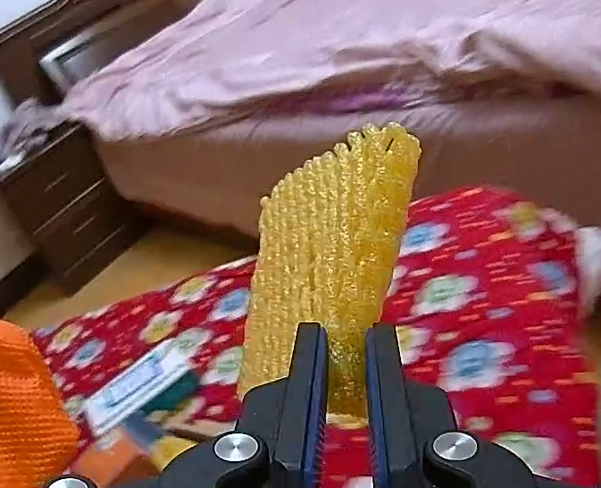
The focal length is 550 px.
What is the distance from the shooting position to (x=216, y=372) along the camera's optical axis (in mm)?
401

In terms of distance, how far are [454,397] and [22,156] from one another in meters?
1.90

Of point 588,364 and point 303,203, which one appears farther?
point 588,364

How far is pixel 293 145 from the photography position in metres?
1.15

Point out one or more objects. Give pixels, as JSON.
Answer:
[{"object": "yellow foam net sleeve", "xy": [337, 247]}]

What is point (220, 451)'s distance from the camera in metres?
0.08

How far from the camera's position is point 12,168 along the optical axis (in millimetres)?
1748

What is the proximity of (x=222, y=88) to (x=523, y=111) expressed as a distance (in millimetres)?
866

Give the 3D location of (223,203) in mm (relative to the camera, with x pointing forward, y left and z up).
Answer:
(1499, 210, 109)

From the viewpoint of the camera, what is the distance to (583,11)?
27.39 inches

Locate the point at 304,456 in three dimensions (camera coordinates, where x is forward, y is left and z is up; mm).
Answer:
(83, 0, -33)

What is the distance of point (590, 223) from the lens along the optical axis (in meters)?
0.76

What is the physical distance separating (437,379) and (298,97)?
922 mm

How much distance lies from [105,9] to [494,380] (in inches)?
93.27

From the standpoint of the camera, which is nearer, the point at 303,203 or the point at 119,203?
the point at 303,203

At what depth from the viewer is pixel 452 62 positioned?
83.9 cm

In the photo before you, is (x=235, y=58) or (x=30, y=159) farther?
(x=30, y=159)

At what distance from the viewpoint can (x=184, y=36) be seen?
210.6 cm
